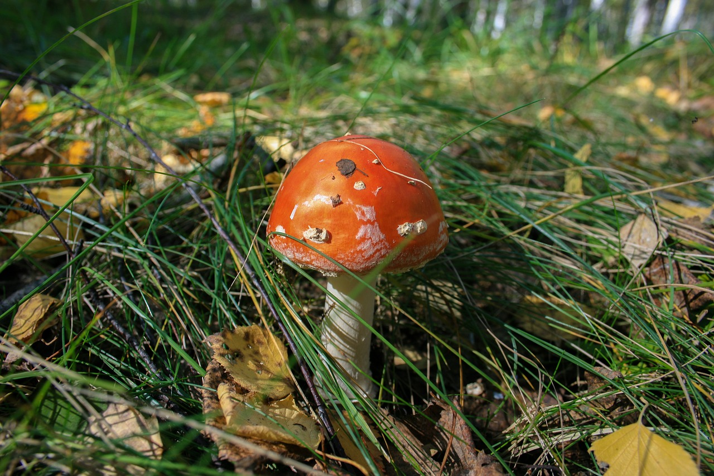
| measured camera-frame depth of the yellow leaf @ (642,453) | 18.2 cm. |
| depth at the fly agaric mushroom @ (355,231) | 19.3 cm. |
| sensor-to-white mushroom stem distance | 24.3 cm. |
